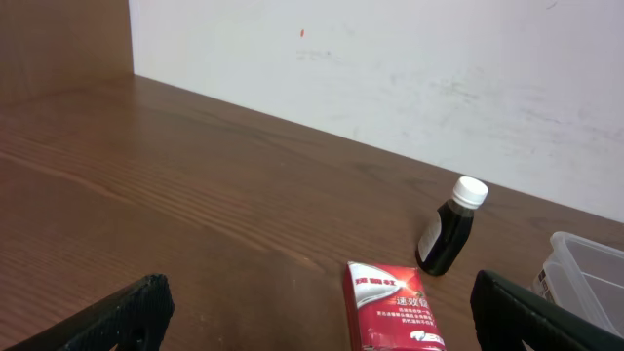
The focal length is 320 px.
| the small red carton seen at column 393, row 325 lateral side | right |
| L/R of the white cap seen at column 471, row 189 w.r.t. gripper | right |
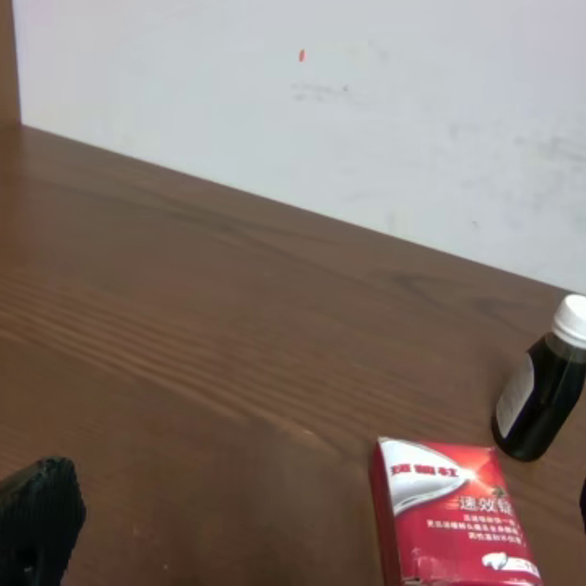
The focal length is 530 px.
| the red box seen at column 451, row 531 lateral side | right |
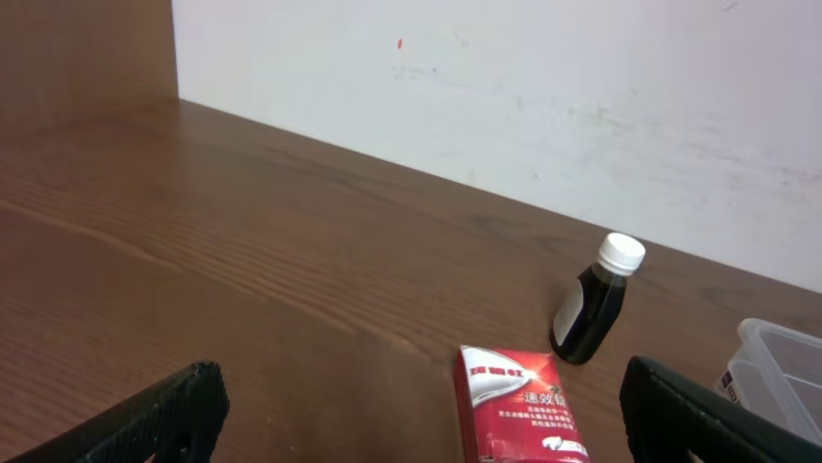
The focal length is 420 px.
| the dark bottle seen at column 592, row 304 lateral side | right |
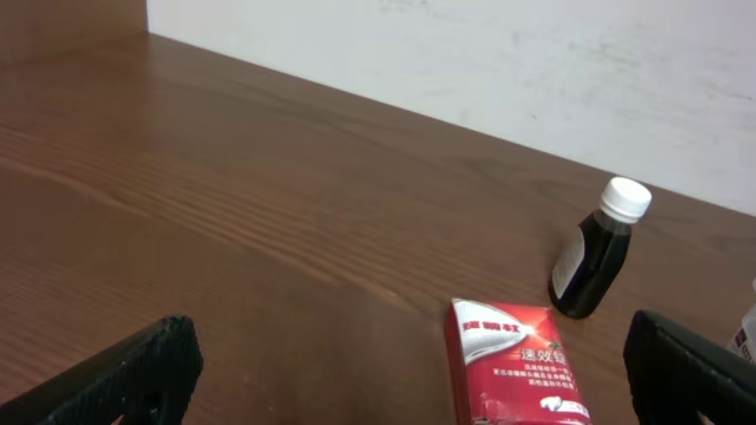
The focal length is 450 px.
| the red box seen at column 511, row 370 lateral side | right |
